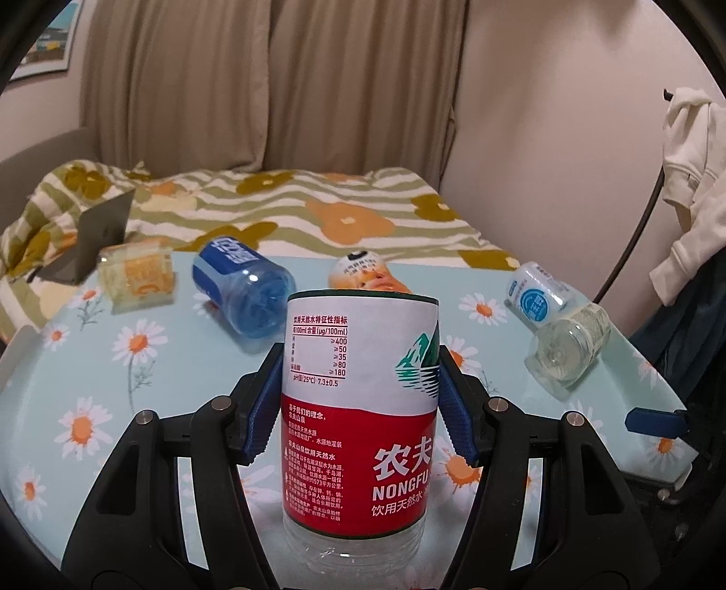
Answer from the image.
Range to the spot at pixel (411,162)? Roughly 148.8 cm
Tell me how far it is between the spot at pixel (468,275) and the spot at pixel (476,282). Roughly 1.7 cm
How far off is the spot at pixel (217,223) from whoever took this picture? Roughly 79.3 cm
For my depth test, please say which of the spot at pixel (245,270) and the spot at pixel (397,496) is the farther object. The spot at pixel (245,270)
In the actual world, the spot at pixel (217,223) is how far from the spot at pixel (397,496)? Roughly 89.3 cm
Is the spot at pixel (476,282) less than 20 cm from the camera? No
